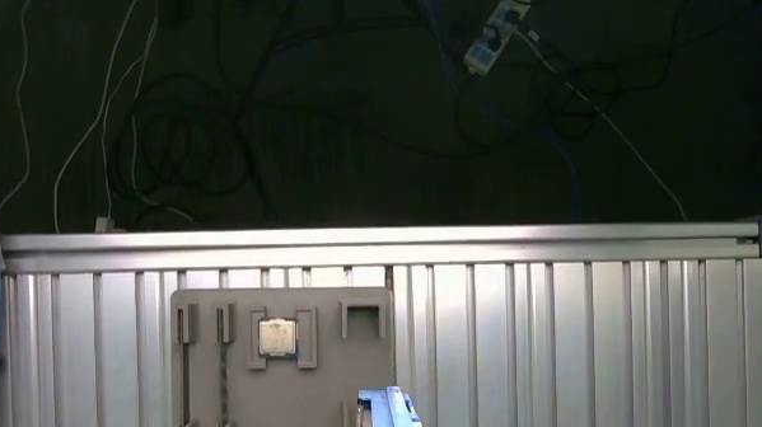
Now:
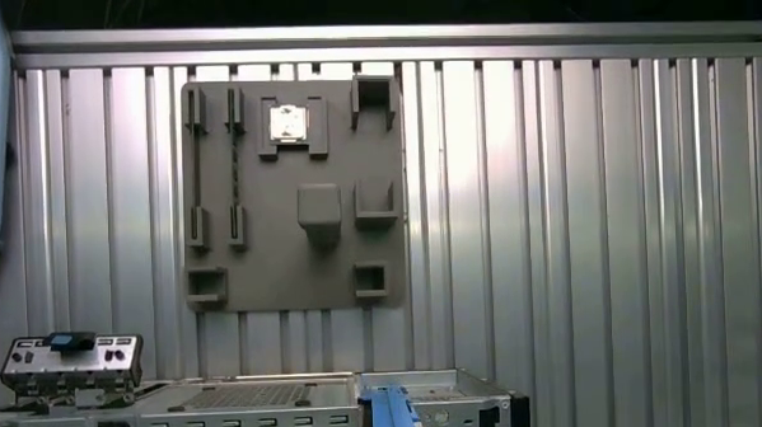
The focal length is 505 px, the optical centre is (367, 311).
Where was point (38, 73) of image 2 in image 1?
[29, 277]
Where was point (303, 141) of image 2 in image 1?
[292, 355]
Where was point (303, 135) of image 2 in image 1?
[292, 349]
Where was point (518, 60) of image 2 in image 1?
[510, 263]
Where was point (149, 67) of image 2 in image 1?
[139, 272]
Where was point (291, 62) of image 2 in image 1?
[282, 267]
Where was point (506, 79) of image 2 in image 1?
[498, 282]
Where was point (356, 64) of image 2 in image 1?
[347, 268]
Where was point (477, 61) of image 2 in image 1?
[469, 264]
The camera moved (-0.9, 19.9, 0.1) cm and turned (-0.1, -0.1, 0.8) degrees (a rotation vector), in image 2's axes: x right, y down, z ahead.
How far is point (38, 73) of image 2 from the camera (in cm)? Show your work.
In image 1: (29, 277)
Lens distortion: small
Corrected for the turn = (29, 277) rotated by (0.1, 0.1, -0.8) degrees = (30, 281)
Shift in y = 281 − 73 = 208 px
Pixels from centre = 281 − 311 = -30 px
Depth = (focal length × move down − pixels from centre × move ahead) / shift = (505 × 19.9 − (-30) × 0.1) / 208 = (10049.5 − (-3)) / 208 = 10052.5 / 208 = 48.3 cm
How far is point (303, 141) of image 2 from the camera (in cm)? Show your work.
In image 1: (292, 355)
Lens distortion: small
Corrected for the turn = (292, 355) rotated by (0.1, 0.1, -0.8) degrees = (294, 355)
Shift in y = 355 − 141 = 214 px
Pixels from centre = 355 − 311 = 44 px
Depth = (focal length × move down − pixels from centre × move ahead) / shift = (505 × 19.9 − 44 × 0.1) / 214 = (10049.5 − 4.4) / 214 = 10045.1 / 214 = 46.9 cm
